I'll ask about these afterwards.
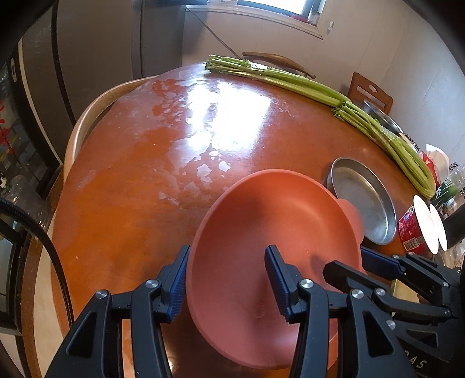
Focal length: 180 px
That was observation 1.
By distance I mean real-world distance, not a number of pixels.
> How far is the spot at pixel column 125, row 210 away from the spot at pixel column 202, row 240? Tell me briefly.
Somewhere around 3 inches.
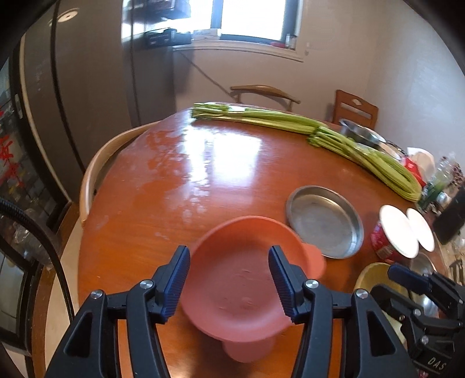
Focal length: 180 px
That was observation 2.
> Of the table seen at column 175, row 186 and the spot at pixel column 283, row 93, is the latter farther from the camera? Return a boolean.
true
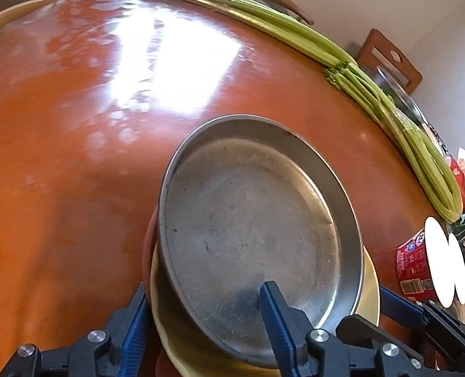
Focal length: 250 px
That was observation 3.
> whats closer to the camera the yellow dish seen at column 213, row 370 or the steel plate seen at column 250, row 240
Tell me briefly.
The yellow dish, by the look of it.
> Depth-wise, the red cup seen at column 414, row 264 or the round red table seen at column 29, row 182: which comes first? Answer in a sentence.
That's the round red table.
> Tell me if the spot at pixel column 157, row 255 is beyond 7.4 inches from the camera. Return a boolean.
false
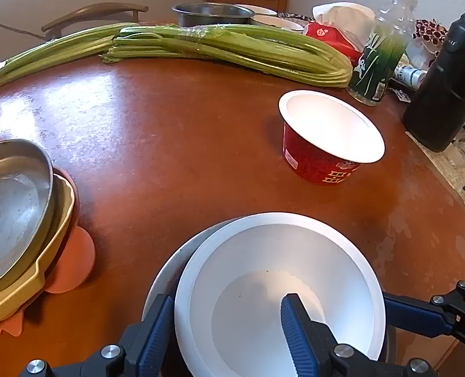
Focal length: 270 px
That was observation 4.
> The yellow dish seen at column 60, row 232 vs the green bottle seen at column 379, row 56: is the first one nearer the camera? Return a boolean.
true
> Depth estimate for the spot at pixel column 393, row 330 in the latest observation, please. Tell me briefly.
Roughly 5 inches from the viewpoint.
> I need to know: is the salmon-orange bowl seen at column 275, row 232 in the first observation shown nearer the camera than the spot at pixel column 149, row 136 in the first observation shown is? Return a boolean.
true
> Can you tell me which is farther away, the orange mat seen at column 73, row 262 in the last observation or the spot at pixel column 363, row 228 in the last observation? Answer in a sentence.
The spot at pixel column 363, row 228 in the last observation is deeper.
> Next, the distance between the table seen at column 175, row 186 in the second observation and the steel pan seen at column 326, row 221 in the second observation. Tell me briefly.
About 10 inches, straight-line.
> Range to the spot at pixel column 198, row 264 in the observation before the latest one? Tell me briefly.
Maybe 5 inches.
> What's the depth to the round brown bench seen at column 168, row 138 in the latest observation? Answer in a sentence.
The round brown bench seen at column 168, row 138 in the latest observation sits about 10 inches away.
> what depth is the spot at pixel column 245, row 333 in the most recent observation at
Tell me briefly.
Maybe 5 inches.
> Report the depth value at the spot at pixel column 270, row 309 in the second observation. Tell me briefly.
Approximately 7 inches.
